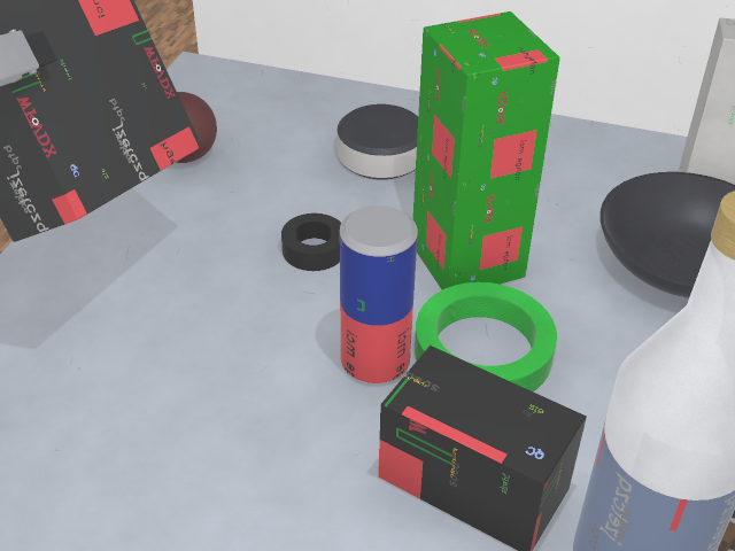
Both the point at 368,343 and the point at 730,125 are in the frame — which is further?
the point at 730,125

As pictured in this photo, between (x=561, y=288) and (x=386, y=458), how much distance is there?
248 mm

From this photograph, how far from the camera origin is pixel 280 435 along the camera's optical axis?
2.323ft

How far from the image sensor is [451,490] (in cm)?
64.2

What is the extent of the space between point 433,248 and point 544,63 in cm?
18.9

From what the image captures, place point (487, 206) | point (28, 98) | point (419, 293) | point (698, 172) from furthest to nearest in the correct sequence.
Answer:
point (698, 172), point (419, 293), point (487, 206), point (28, 98)

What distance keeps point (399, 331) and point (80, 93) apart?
0.27 metres

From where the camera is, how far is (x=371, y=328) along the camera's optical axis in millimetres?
702

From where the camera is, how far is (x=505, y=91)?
0.70 meters

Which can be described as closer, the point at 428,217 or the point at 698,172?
the point at 428,217

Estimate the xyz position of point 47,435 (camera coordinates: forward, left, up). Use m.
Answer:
(0.706, 0.227, -0.114)

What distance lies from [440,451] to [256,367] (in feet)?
0.62

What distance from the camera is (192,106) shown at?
0.92 m

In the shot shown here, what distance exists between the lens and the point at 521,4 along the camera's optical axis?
1.03 m

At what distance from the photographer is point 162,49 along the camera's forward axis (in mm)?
2739

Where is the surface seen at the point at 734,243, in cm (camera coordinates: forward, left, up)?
(41.6, -15.3, 1.3)

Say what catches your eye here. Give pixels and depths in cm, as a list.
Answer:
- can (377, 293): 67.9 cm
- box (480, 147): 72.5 cm
- bowl (663, 226): 88.1 cm

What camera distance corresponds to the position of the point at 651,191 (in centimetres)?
88.3
